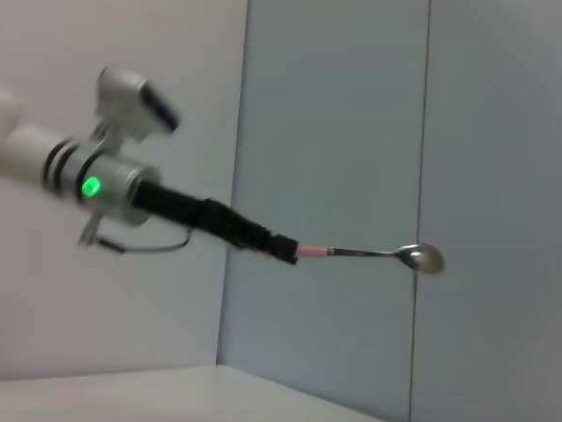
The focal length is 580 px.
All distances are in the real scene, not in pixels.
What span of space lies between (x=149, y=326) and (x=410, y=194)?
45.9cm

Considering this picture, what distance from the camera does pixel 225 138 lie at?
3.353 ft

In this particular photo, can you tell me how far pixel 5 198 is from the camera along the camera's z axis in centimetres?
77.5

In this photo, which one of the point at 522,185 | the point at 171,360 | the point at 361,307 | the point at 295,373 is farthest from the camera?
the point at 171,360

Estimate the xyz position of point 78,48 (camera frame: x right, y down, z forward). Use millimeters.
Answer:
(-289, -233, 845)

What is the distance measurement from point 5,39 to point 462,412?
73.0 cm

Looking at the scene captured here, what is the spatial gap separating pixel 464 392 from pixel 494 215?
0.20 m

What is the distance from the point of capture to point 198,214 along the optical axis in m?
0.48

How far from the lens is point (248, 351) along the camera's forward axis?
0.93 meters

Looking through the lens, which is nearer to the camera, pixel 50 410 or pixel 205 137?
pixel 50 410

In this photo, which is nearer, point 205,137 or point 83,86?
point 83,86

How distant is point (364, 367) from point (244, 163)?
0.43m

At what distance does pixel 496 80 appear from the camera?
64.7 centimetres

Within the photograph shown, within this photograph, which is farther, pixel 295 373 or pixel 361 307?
pixel 295 373

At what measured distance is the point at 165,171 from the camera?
0.94 m

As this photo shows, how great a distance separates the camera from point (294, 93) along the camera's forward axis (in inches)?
36.59

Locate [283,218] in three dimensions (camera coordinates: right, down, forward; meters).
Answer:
(0.004, 0.012, 0.910)

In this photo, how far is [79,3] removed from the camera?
848 millimetres

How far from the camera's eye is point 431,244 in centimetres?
68.4

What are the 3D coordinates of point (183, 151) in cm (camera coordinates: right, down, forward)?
(-16.0, -9.8, 96.1)

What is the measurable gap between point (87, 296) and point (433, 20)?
23.77 inches

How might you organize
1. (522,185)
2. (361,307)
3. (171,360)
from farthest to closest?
(171,360) → (361,307) → (522,185)

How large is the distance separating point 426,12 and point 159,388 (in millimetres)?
600
